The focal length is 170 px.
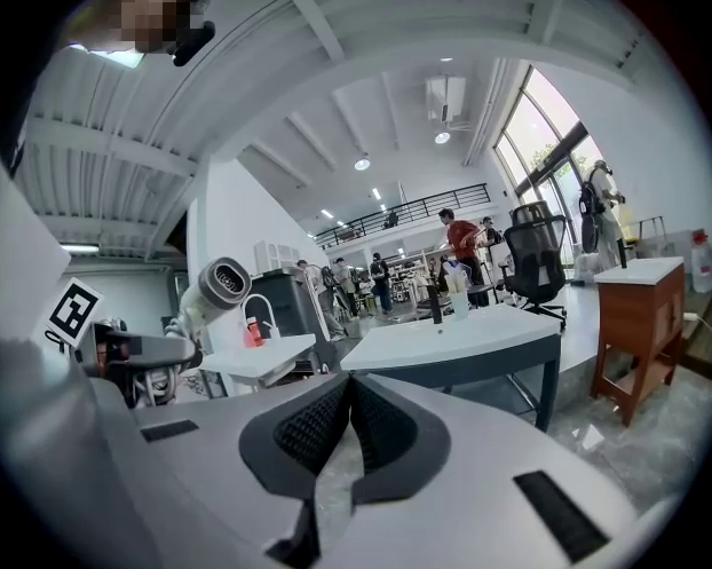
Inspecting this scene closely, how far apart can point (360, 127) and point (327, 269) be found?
4994 millimetres

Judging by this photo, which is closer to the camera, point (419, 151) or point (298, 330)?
point (298, 330)

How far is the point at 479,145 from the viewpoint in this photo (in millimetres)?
4195

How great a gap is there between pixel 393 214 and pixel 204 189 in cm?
610.4

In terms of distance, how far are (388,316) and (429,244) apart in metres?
3.90

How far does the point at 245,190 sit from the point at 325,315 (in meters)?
2.61

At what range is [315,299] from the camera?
1697 mm

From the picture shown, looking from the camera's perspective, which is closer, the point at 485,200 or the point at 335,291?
the point at 335,291

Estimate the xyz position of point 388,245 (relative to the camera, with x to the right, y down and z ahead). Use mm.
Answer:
(1224, -1457, 6306)

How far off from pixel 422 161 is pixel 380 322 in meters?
6.41

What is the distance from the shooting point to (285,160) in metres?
4.74

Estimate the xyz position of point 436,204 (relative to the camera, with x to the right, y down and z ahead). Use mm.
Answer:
(3066, -3036, 5858)

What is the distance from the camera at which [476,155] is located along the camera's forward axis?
472.7 cm

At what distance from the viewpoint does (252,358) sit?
0.78m

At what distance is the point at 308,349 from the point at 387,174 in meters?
7.09

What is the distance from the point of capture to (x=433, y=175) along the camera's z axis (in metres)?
5.86

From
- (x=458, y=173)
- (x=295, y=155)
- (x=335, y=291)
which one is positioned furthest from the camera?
(x=458, y=173)

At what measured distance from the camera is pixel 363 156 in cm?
539.6

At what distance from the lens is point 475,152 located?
461.3cm

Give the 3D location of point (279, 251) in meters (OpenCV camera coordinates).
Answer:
(-1.327, -0.579, 2.829)

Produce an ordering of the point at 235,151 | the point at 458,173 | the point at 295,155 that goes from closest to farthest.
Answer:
the point at 235,151 → the point at 295,155 → the point at 458,173

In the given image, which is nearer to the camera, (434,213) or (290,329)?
(290,329)

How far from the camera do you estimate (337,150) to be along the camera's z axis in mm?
5103
